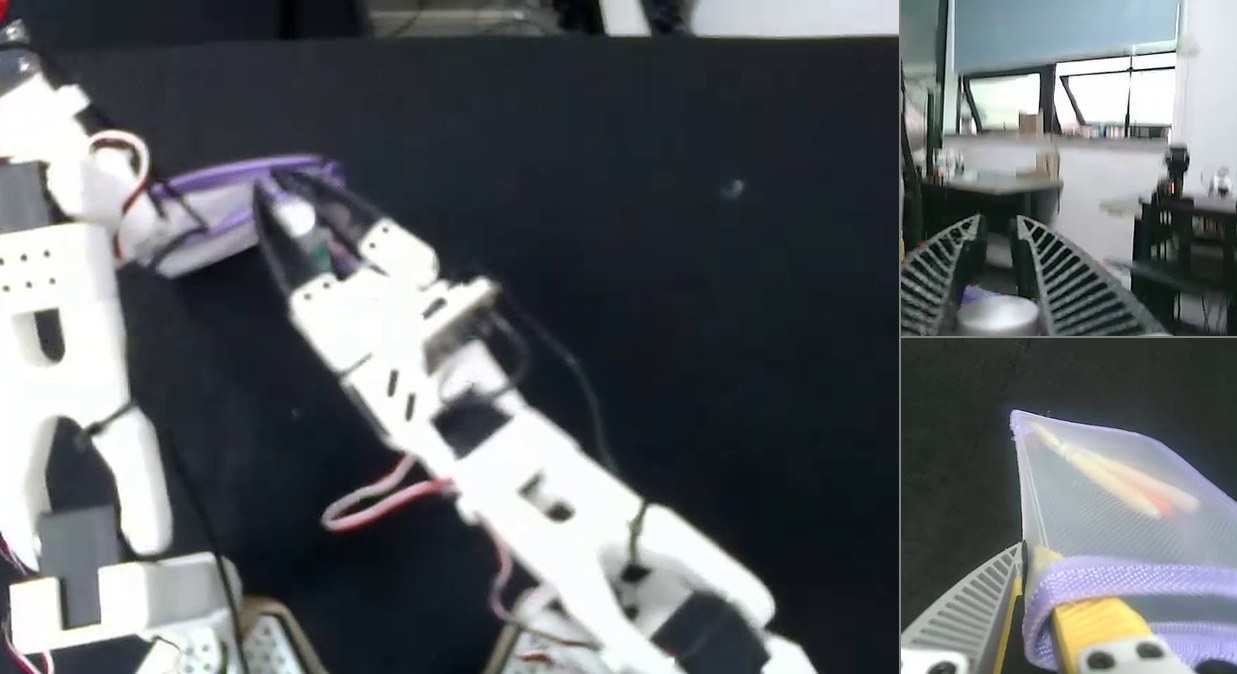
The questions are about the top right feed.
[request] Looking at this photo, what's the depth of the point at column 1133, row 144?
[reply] About 2.34 m
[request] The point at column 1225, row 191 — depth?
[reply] About 1.48 m
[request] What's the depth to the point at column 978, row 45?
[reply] About 3.02 m
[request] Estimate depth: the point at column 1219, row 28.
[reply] About 2.06 m
